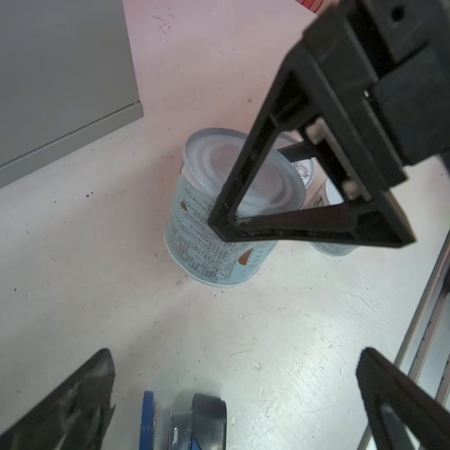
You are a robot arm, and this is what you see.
Prompt: If the end effector should aim straight at the white-lidded can at <220, 263>, what in-plane move is needed?
Response: 0.8cm to the left, 0.5cm up

Prompt: Estimate how much forward motion is left before the fingertips draw even with the white-lidded can at <220, 263>.
Options: 5.5cm | 9.2cm | 1.9cm | 3.2cm
Response: 5.5cm

